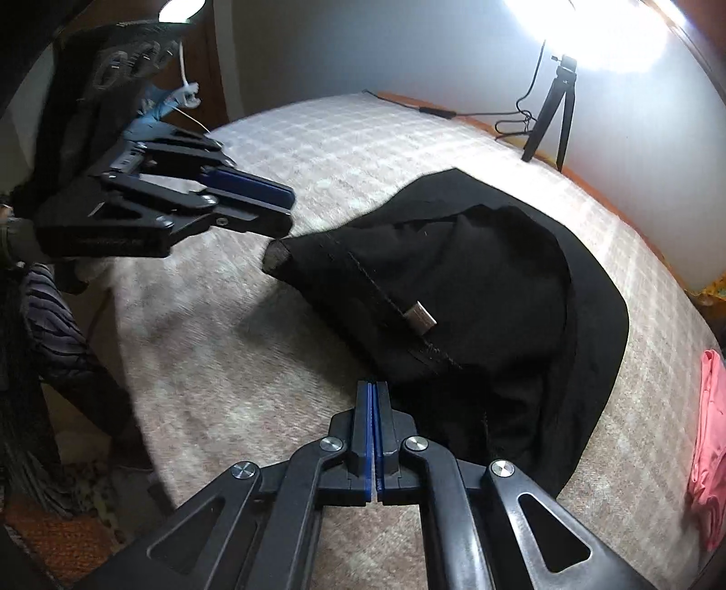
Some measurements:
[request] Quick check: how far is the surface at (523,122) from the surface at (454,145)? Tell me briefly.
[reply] Estimated: 15.5 cm.
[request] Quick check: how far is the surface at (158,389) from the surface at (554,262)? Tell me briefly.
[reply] Estimated: 25.6 cm.
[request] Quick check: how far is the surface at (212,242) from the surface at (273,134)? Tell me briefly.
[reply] Estimated: 22.7 cm.
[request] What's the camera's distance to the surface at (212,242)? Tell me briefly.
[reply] Around 19.9 cm.
